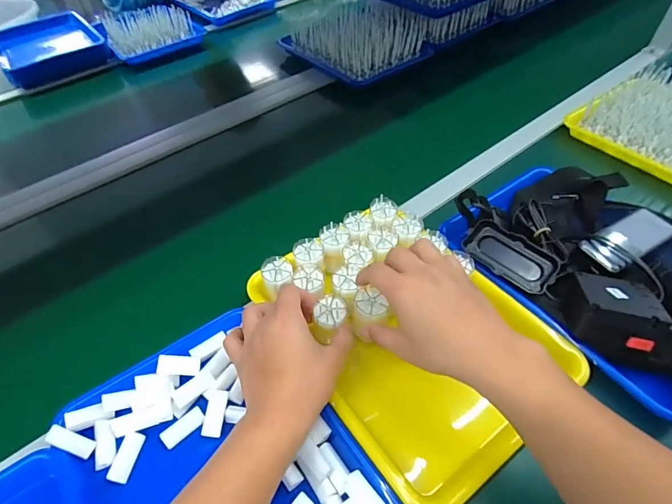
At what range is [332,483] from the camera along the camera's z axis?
1.273ft

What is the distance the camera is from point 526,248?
523 millimetres

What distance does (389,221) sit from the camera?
54.2 centimetres

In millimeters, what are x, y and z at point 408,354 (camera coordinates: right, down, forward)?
(64, 91, 368)

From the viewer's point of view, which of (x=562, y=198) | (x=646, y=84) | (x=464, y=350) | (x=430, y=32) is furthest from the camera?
(x=430, y=32)

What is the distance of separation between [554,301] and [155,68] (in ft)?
3.591

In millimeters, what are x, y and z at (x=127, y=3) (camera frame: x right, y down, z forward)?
(-656, -783, 1237)

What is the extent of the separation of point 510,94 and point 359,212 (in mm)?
541

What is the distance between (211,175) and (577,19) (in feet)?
4.118

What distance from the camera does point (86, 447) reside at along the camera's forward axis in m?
0.397

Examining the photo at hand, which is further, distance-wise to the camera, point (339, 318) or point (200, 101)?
point (200, 101)

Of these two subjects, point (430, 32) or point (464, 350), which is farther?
point (430, 32)

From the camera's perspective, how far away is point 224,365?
1.493 ft

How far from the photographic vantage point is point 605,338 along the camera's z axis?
0.449 metres

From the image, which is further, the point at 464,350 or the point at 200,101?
the point at 200,101

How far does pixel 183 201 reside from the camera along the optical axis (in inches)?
51.71

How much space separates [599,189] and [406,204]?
0.905 ft

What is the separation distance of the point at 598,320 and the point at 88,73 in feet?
3.927

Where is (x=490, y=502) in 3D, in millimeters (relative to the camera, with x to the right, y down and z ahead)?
(149, 244, 405)

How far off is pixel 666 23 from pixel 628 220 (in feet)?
2.189

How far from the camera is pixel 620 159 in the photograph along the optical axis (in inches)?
28.02

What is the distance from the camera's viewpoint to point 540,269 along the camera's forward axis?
0.516 m

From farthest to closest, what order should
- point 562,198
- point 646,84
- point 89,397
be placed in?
point 646,84 > point 562,198 > point 89,397
